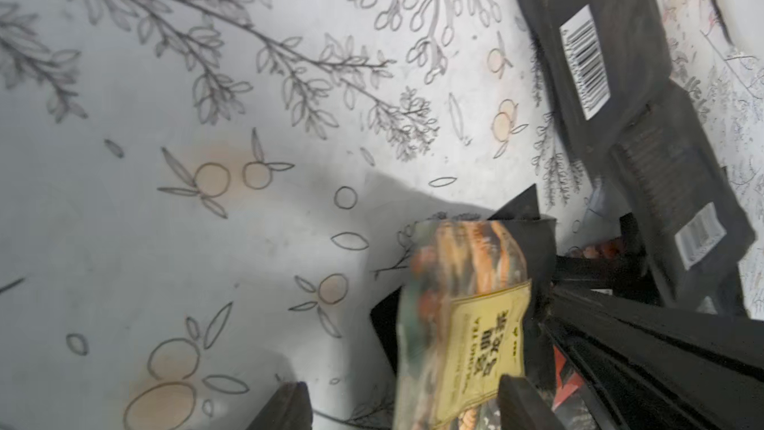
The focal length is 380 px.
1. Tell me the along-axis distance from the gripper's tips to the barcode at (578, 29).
about 8 cm
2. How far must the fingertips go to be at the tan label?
about 4 cm
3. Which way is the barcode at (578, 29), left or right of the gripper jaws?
right
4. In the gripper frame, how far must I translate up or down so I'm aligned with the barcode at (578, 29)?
up by 7 cm
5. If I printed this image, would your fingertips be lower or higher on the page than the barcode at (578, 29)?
lower
